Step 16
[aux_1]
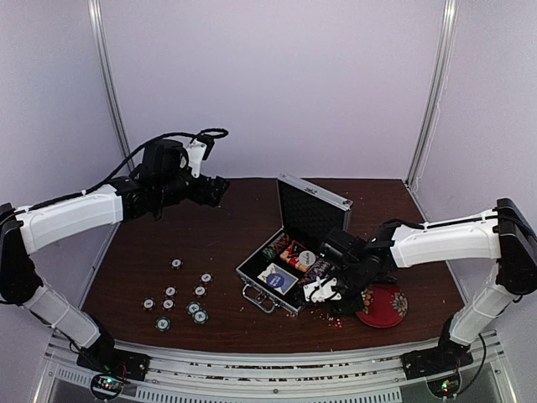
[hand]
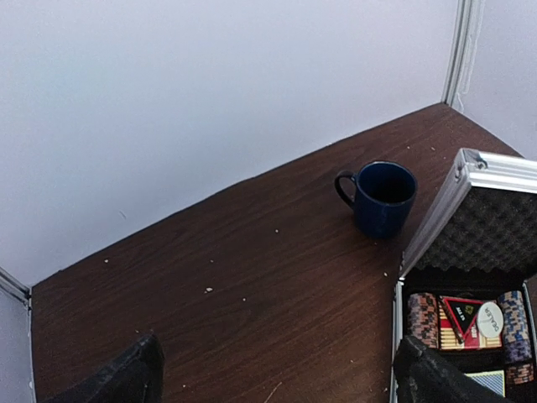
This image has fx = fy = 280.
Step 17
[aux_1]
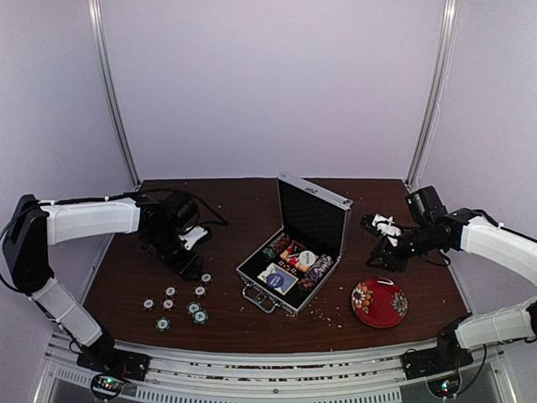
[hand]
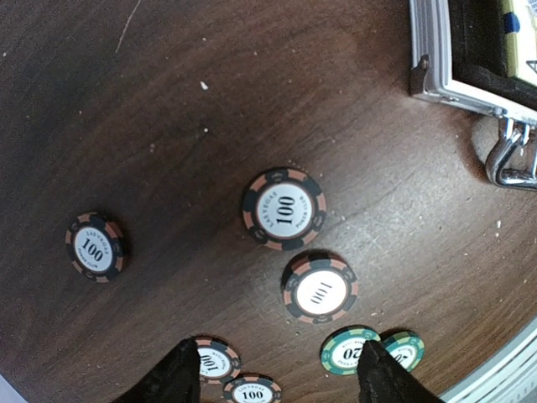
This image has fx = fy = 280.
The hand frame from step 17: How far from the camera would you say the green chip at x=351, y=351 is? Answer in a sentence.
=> The camera is 16 centimetres from the green chip at x=351, y=351.
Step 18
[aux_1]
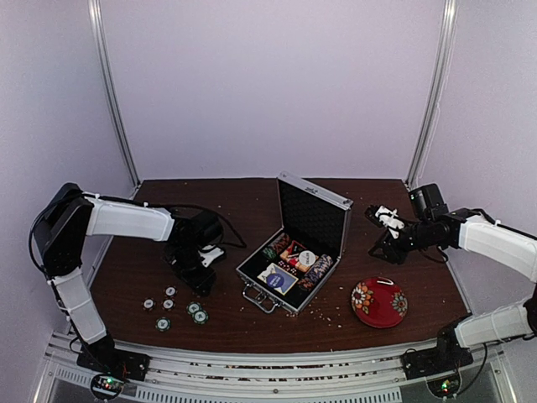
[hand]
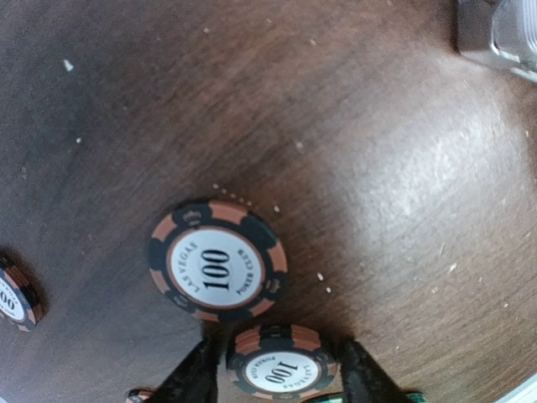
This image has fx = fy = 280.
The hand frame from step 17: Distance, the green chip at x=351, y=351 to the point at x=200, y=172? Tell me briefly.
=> About 14 centimetres apart.
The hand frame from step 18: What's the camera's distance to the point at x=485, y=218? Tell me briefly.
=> Approximately 7 centimetres.
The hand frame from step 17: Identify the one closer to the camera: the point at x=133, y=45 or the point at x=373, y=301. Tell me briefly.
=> Should be the point at x=133, y=45.
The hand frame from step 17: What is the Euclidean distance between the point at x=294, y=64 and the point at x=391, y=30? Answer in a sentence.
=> I get 6 centimetres.
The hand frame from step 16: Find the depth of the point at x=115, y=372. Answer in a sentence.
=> The point at x=115, y=372 sits about 6 centimetres away.
